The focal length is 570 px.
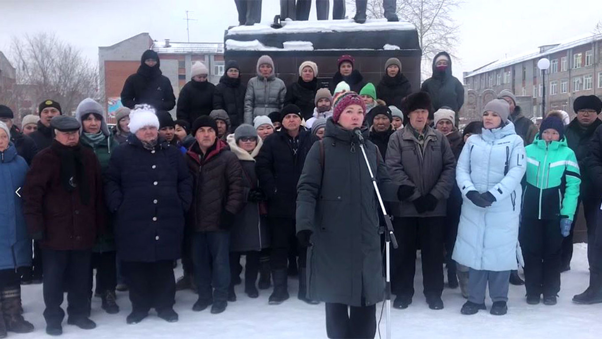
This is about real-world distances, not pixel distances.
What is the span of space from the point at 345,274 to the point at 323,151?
0.83m

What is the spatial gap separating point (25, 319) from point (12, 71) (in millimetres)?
32030

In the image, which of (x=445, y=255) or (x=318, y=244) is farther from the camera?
(x=445, y=255)

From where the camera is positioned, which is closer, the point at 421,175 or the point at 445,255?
the point at 421,175

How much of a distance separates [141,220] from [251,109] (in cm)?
306

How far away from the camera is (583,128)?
252 inches

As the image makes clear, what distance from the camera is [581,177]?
20.4ft

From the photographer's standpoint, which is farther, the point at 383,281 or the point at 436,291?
the point at 436,291

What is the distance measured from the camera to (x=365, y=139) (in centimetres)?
392

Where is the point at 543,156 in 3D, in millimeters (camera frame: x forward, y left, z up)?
(5645, -2407, 132)

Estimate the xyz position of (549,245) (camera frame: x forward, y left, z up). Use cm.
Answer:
(565, -246, -75)

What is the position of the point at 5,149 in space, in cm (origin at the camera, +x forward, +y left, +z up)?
(499, 259, 17)

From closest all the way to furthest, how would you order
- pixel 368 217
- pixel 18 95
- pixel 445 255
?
pixel 368 217
pixel 445 255
pixel 18 95

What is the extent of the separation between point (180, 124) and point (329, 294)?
3.81 metres

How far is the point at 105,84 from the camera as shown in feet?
155

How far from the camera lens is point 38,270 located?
6242 mm

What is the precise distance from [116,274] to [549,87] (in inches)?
2358

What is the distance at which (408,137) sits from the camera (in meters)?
5.50

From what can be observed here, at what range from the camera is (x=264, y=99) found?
25.6ft

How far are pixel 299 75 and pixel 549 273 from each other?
4584mm

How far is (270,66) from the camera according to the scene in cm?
782

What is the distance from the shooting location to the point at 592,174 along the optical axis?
5.78 metres

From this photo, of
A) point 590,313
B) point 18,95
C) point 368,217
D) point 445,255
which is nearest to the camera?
point 368,217
